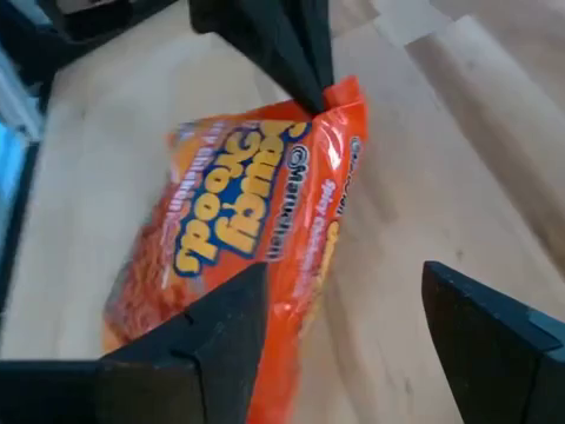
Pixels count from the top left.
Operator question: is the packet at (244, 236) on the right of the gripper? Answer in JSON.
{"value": false}
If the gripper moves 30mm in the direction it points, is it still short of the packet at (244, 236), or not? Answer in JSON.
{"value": true}
